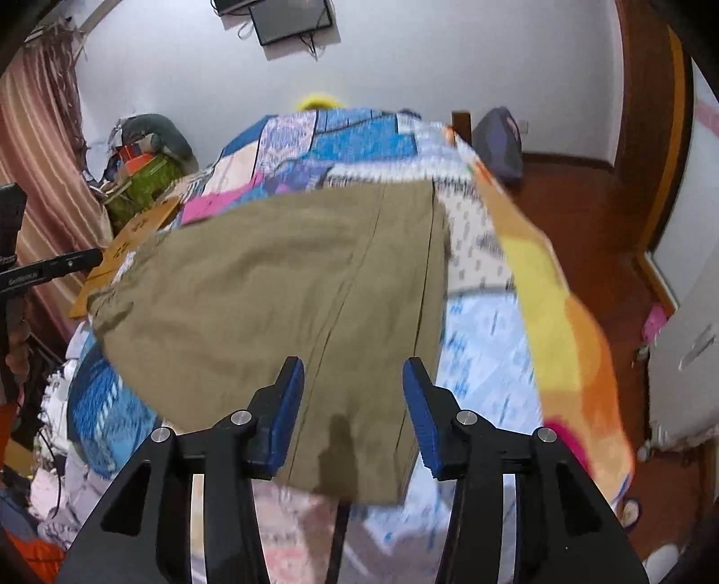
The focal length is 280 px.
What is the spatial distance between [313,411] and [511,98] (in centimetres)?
186.1

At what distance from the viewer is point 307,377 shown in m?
0.179

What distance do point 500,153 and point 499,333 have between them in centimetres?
138.5

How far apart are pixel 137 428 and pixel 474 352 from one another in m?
0.266

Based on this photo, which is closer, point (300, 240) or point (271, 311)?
point (271, 311)

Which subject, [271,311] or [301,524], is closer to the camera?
[301,524]

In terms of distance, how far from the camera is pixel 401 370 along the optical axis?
18.5 centimetres

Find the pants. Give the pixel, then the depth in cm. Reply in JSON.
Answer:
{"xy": [292, 278], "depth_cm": 23.3}

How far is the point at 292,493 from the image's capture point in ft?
0.442

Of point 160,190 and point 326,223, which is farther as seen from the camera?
point 160,190

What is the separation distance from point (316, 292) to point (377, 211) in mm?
129

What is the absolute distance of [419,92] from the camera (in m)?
1.201

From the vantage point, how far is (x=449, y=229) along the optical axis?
0.298m

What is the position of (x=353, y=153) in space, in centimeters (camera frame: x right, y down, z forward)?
(0.6, -28.8, 50.0)

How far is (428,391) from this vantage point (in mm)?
90

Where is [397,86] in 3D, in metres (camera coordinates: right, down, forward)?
(0.258, -1.169, 1.182)

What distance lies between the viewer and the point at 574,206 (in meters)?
1.063

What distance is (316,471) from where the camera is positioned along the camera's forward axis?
14.4cm
